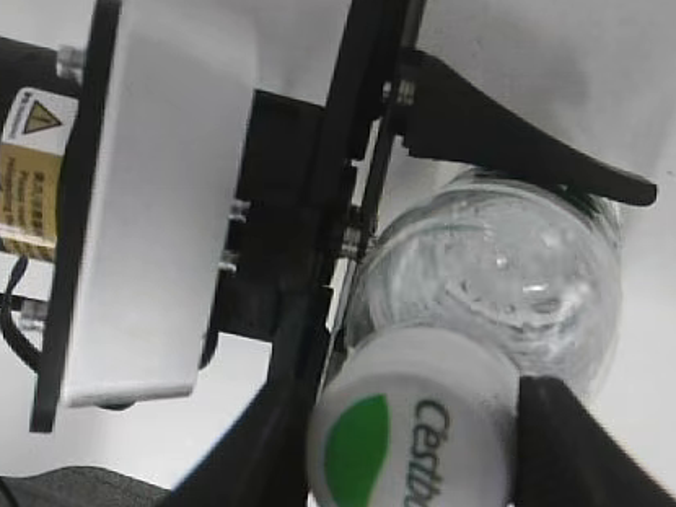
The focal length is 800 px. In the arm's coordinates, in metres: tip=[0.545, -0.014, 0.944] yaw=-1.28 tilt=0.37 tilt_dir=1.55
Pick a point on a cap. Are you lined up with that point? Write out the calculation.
Cap: pixel (414, 442)
Spot straight below the gripper: (415, 439)
Gap right in the picture ≈ 0.004 m
Gap up in the picture ≈ 0.007 m
Picture right, in the arm's axes = (cos(yaw), sin(yaw)) = (cos(-1.28), sin(-1.28)) = (0.287, -0.958)
Picture up, in the arm's axes = (-sin(yaw), cos(yaw)) = (0.958, 0.287)
Move = gap right × picture right + gap up × picture up = 0.004 × (0.287, -0.958) + 0.007 × (0.958, 0.287) = (0.008, -0.002) m
New position = tip + move = (0.545, -0.014) + (0.008, -0.002) = (0.553, -0.016) m
Distance to move = √(0.008² + (-0.002)²) = 0.008 m
Lined up (within 0.02 m)? 0.008 < 0.02, so yes
